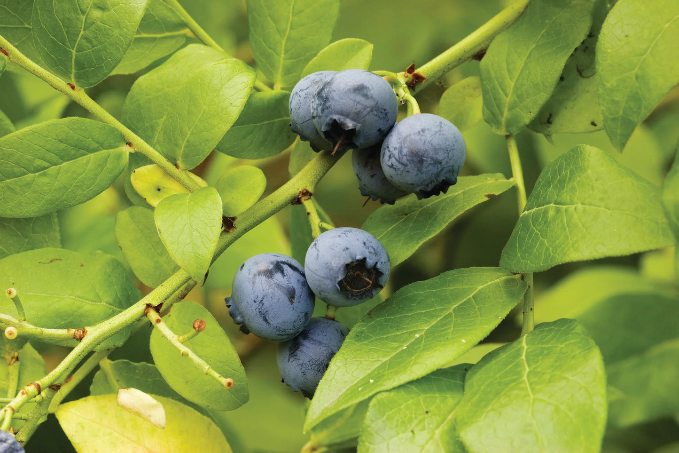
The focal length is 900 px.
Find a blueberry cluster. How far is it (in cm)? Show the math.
Pixel: (376, 135)
Edges: (294, 87), (456, 181)
Apparent span = √((456 - 294)² + (181 - 87)²) = 187 px
True span ≈ 2.8 cm
Distance = focal length · true span / apparent span = 900 · 2.8 / 187 = 13.5 cm
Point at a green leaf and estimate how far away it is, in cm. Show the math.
Pixel: (414, 335)
Edges: (304, 426), (518, 275)
Apparent span = √((518 - 304)² + (426 - 275)²) = 262 px
True span ≈ 3.9 cm
Distance = focal length · true span / apparent span = 900 · 3.9 / 262 = 13.4 cm
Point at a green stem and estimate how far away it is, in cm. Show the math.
Pixel: (521, 204)
Edges: (512, 135), (529, 331)
Apparent span = √((529 - 512)² + (331 - 135)²) = 197 px
True span ≈ 3.4 cm
Distance = focal length · true span / apparent span = 900 · 3.4 / 197 = 15.5 cm
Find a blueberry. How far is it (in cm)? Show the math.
Pixel: (271, 297)
Edges: (254, 255), (287, 338)
Apparent span = √((287 - 254)² + (338 - 255)²) = 89 px
True span ≈ 1.4 cm
Distance = focal length · true span / apparent span = 900 · 1.4 / 89 = 14.2 cm
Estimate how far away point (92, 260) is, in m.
0.150
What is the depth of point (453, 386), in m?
0.134
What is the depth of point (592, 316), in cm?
20.5
